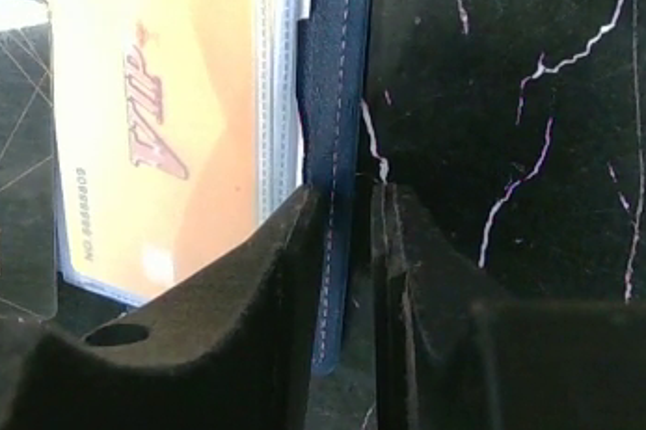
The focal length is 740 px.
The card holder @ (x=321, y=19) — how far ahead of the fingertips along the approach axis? About 1.8 cm.
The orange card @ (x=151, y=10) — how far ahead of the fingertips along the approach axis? About 2.7 cm.
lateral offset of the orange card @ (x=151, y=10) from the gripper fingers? Left: 3.8 cm.
